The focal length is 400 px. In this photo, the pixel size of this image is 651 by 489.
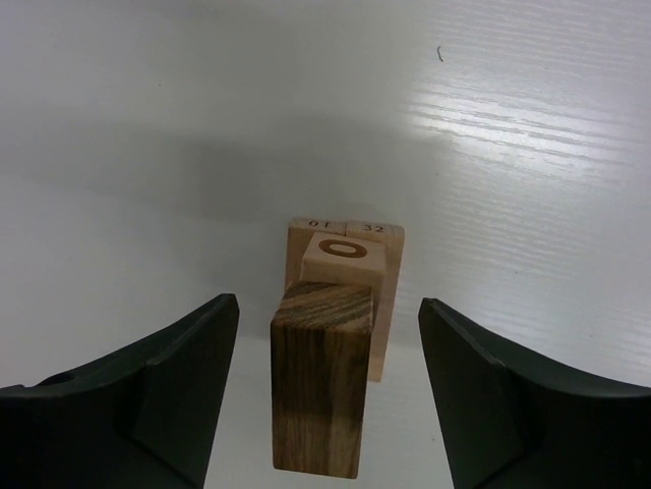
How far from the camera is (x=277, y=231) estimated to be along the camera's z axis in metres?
0.18

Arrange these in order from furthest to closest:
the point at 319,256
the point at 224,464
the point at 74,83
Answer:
1. the point at 224,464
2. the point at 74,83
3. the point at 319,256

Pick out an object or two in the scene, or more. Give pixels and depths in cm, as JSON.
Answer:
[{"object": "wood block tower", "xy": [335, 267], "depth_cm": 14.0}, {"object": "dark block", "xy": [317, 398], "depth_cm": 12.3}]

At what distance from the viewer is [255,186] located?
0.18 metres

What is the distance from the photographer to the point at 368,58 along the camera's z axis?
6.09 inches

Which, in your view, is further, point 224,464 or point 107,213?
point 224,464

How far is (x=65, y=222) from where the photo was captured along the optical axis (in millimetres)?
193

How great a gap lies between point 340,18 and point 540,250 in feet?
0.42

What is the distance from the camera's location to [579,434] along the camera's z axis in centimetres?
5.5

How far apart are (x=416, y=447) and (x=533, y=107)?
18.1 cm

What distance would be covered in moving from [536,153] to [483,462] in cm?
12.2

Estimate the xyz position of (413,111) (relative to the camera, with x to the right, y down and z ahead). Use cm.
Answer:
(3.2, -5.5, 16.0)

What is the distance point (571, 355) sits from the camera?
0.19m

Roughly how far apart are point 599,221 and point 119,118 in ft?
0.69

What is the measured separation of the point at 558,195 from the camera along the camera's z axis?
0.17 meters

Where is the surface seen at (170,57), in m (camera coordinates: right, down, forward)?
(-0.066, -0.078, 0.162)

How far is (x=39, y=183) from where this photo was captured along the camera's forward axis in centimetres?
18.7
